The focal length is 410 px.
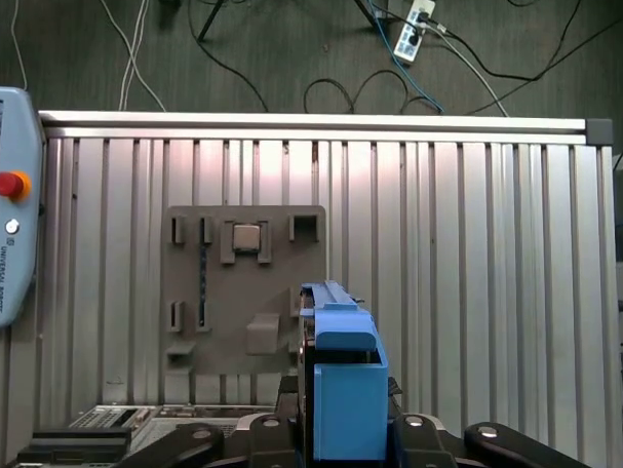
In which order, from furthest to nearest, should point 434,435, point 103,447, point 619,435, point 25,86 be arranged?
1. point 25,86
2. point 619,435
3. point 103,447
4. point 434,435

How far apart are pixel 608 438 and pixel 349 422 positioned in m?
0.63

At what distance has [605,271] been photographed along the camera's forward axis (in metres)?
0.56

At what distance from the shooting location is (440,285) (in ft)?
1.81

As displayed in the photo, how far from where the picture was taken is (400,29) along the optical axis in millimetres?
1430

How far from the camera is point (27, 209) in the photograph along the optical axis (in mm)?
493

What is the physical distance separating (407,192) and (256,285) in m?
0.24

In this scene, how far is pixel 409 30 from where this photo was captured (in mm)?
1426

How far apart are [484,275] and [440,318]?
8.5cm

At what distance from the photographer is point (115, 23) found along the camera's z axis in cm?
141.3

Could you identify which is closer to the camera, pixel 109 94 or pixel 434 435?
pixel 434 435

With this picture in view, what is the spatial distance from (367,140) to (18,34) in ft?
4.90

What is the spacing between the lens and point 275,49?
4.679ft

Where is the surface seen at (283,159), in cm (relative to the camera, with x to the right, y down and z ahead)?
(-3.8, -10.1, 55.5)

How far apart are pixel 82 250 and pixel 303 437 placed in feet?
1.69

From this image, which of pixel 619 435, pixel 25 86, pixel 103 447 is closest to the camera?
pixel 103 447

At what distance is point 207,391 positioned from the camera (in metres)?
0.53

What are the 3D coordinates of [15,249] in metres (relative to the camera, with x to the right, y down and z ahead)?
(-0.361, 0.019, 0.489)

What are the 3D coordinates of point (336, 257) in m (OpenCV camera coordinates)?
(0.033, 0.031, 0.547)

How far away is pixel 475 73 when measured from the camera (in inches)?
57.32

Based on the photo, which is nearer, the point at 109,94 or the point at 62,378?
the point at 62,378

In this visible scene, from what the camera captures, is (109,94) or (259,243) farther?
(109,94)

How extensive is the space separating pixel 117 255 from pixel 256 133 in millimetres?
245
